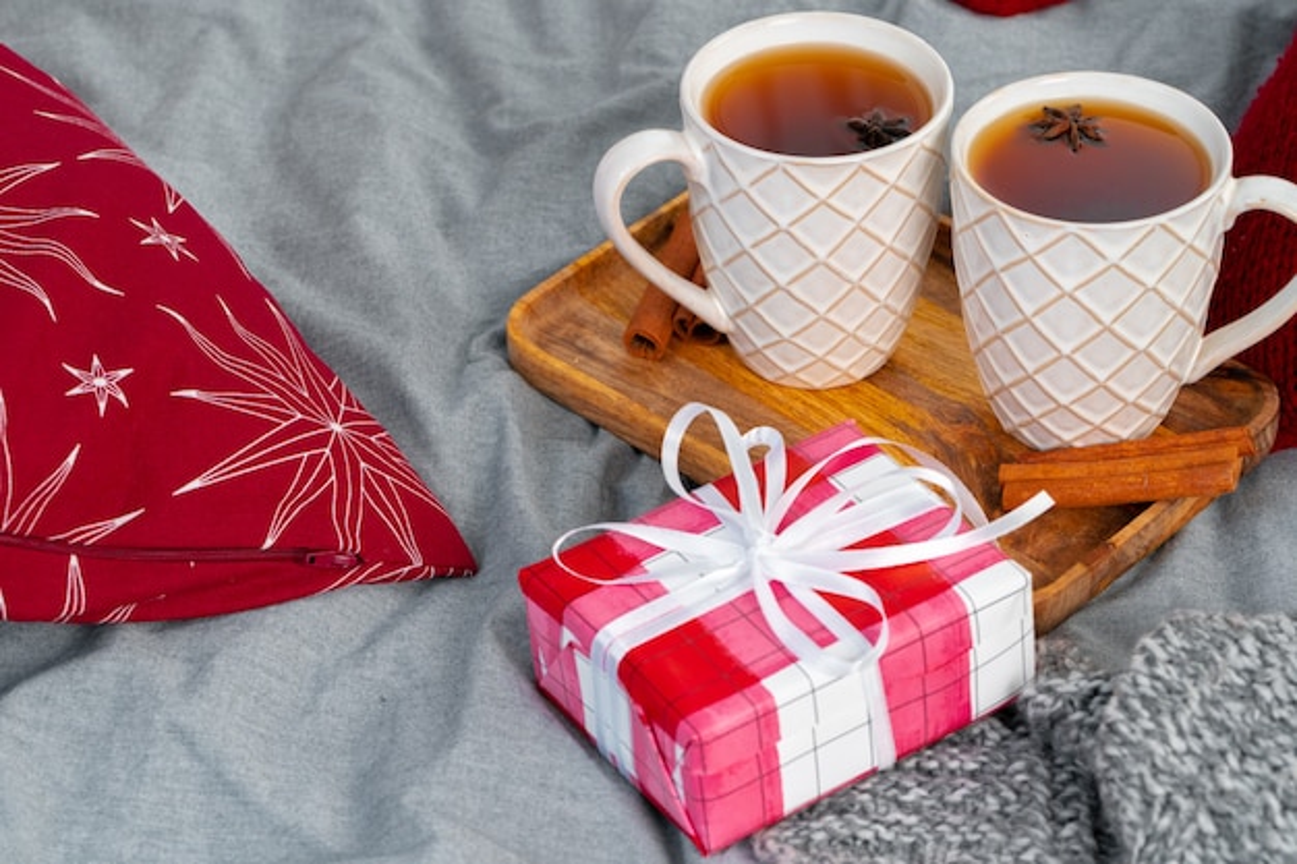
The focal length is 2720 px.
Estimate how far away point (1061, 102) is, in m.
0.88
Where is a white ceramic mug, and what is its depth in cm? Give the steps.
Location: (798, 216)
Edges: (790, 17), (802, 386)
Size in pixels = √((802 − 790)² + (386 − 17)²) = 369 px
Actual size ≈ 12.0 cm
Distance from the camera = focal length × actual size ÷ size in pixels = 2720 × 12.0 ÷ 369 = 88.5 cm
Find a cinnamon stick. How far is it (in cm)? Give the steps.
Location: (1132, 471)
Edges: (1001, 483), (1254, 452)
Size in pixels = √((1254 − 1001)² + (483 − 452)²) = 255 px
Actual size ≈ 8.2 cm
Distance from the camera = focal length × actual size ÷ size in pixels = 2720 × 8.2 ÷ 255 = 87.5 cm
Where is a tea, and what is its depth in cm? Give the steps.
Location: (1088, 162)
Edges: (968, 156), (1211, 166)
Size in pixels = √((1211 − 968)² + (166 − 156)²) = 243 px
Actual size ≈ 7.7 cm
Distance from the camera = focal length × actual size ÷ size in pixels = 2720 × 7.7 ÷ 243 = 86.2 cm
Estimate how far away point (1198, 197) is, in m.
0.83
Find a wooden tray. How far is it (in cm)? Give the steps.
Location: (881, 407)
Edges: (508, 320), (1248, 469)
Size in pixels = √((1248 − 508)² + (469 − 320)²) = 755 px
Actual size ≈ 25.7 cm
Distance from the camera = focal length × actual size ÷ size in pixels = 2720 × 25.7 ÷ 755 = 92.6 cm
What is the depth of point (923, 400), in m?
0.92
